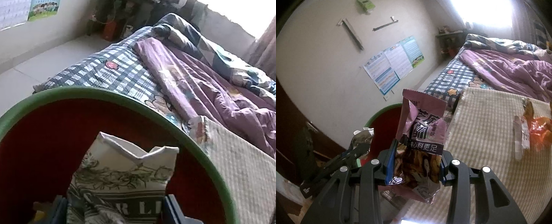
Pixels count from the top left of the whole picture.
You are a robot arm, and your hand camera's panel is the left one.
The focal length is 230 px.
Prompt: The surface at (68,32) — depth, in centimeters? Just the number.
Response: 225.7

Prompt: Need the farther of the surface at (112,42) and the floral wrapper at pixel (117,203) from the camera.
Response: surface at (112,42)

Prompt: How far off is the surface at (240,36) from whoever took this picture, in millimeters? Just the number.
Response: 2557

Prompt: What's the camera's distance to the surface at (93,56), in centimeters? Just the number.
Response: 117.5

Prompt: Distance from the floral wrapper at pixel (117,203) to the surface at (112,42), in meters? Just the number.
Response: 2.784

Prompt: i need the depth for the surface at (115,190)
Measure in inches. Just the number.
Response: 4.0

